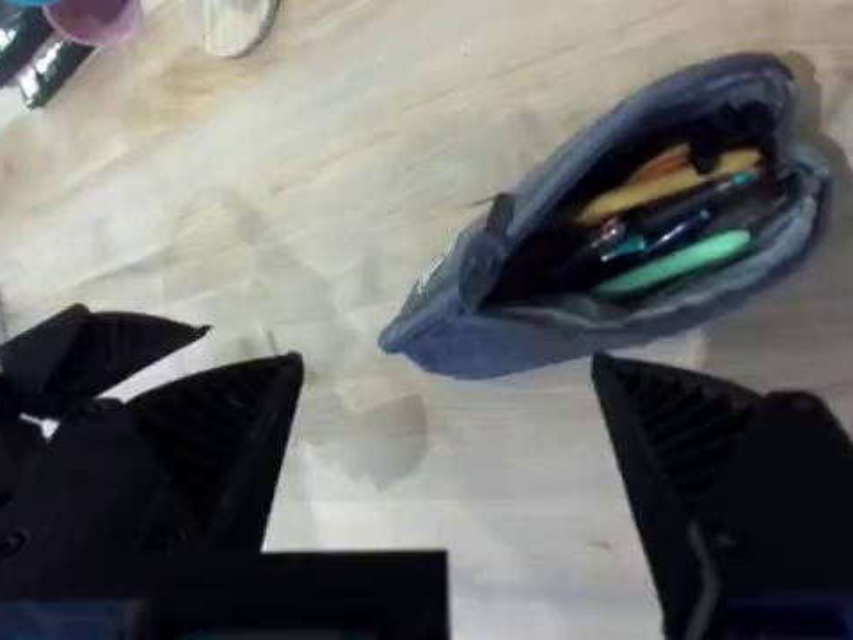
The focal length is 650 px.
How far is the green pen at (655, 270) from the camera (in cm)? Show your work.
Real size ≈ 7.0 cm
Opposite edges: (596, 293), (751, 235)
Size in pixels = √((751 - 596)² + (293 - 235)²) = 165 px
Depth = focal length · real size / size in pixels = 650 · 7.0 / 165 = 27.6 cm
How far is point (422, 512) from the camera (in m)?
0.45
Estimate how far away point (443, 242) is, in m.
0.41
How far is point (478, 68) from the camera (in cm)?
37.4
